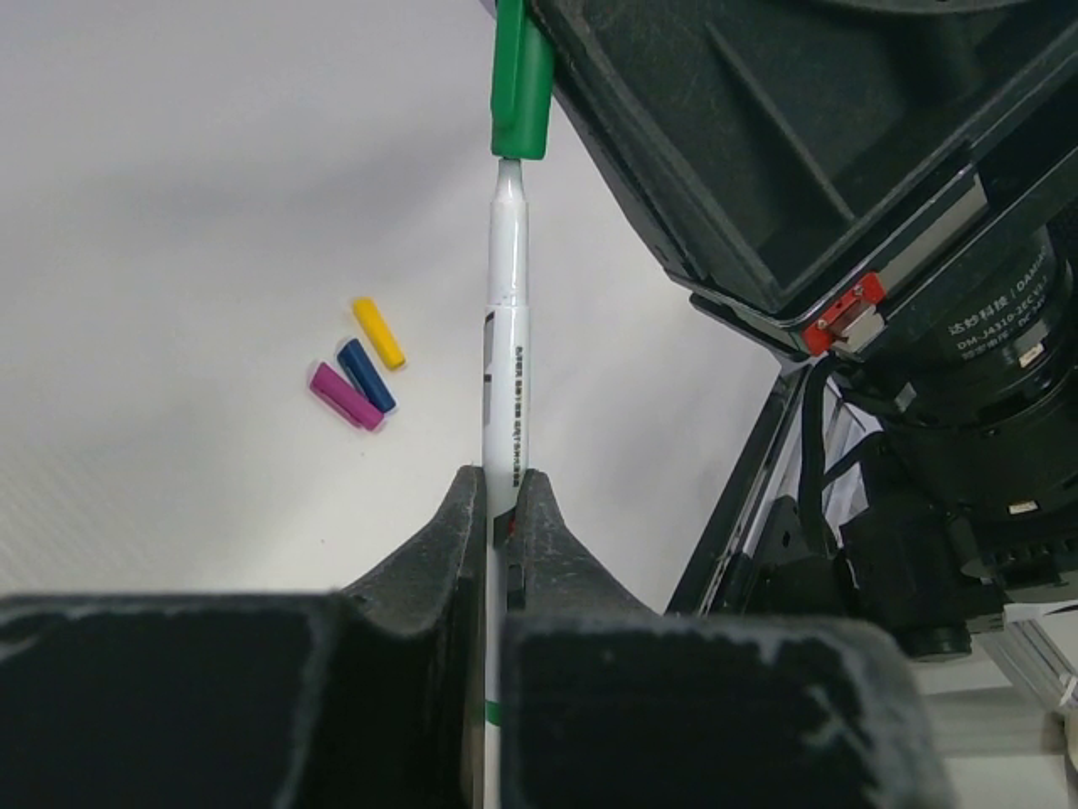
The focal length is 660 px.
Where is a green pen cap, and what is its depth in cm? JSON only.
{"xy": [521, 85], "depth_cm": 12.1}
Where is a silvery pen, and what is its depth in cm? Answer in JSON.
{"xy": [506, 337], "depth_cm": 13.3}
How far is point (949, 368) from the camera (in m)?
0.17
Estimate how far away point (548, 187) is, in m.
0.53
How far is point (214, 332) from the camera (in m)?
0.31
